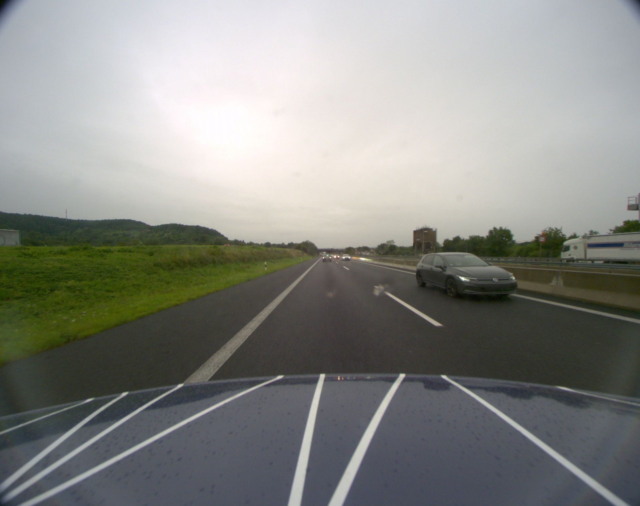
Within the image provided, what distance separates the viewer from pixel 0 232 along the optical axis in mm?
28756

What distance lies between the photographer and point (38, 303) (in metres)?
7.58

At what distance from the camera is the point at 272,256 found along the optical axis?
144ft

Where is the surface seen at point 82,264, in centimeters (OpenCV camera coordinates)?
(-1116, 56, 1129)

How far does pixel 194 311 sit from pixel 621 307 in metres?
11.4

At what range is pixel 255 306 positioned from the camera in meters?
7.74

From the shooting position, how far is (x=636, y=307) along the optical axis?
17.5ft

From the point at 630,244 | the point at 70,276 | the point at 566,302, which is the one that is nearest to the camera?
the point at 566,302

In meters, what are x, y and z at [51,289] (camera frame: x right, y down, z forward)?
(-9.46, 1.27, 8.47)

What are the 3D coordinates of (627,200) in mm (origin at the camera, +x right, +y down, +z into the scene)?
(36524, -6186, 27582)

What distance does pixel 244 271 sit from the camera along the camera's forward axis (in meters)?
23.7

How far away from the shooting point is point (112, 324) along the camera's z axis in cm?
593

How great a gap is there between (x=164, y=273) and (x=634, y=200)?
49.2m

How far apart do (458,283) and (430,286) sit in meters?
1.16

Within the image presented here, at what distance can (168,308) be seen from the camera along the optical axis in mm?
7961

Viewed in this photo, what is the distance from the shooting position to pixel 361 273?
1882 centimetres

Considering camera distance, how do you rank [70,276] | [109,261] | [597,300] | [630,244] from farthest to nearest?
[630,244]
[109,261]
[70,276]
[597,300]

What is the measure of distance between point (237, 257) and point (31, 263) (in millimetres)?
16627

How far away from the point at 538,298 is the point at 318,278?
11238 mm

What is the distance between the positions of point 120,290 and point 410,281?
12858 millimetres

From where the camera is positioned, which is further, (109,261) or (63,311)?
(109,261)

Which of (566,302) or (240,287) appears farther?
(240,287)
